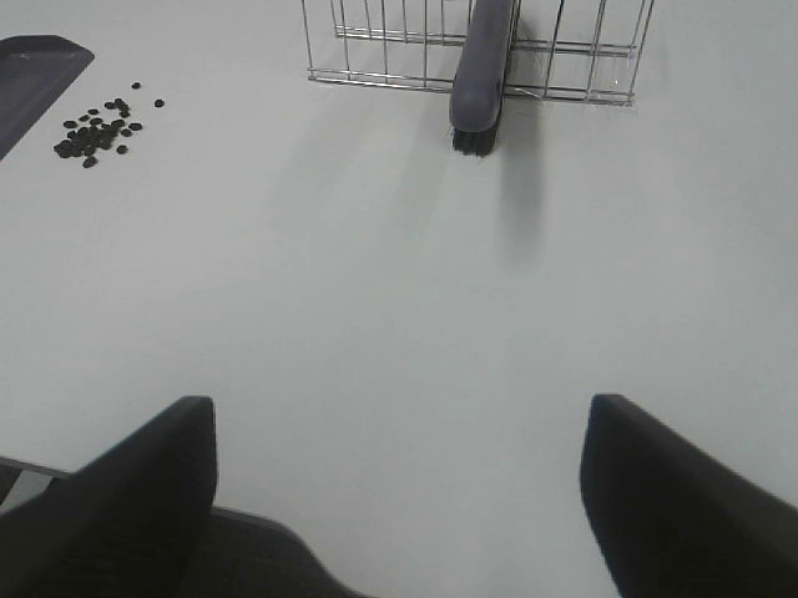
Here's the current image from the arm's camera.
Say the move that gets the fingers lined up with the brush handle @ (475, 105).
4.7 centimetres to the right and 3.8 centimetres up
What's the along-axis gap between the gripper tips and the brush handle @ (475, 105)?
25.2 centimetres
